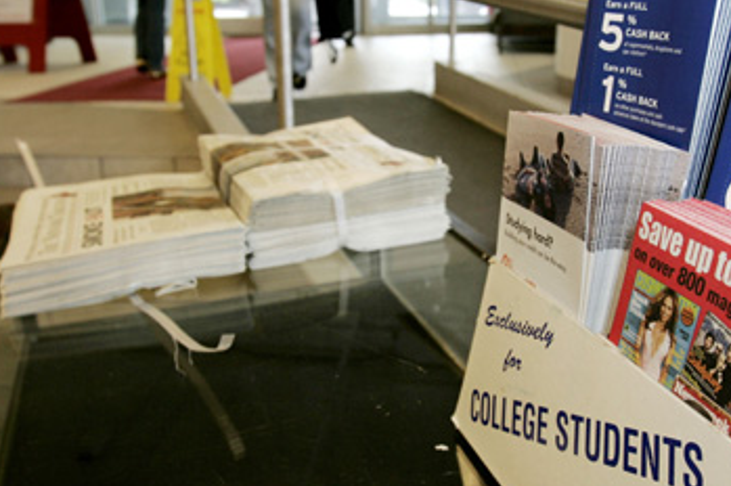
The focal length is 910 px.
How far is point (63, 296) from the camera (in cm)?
101.9
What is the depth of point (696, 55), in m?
0.594
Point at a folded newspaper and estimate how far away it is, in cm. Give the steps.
Pixel: (325, 191)
Opposite edges: (204, 168), (442, 202)
Size in pixels = √((442 − 204)² + (202 − 168)²) = 240 px
Physical size ≈ 30.9 cm
Depth = focal length × physical size / size in pixels = 910 × 30.9 / 240 = 117.2 cm
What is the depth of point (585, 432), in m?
0.592
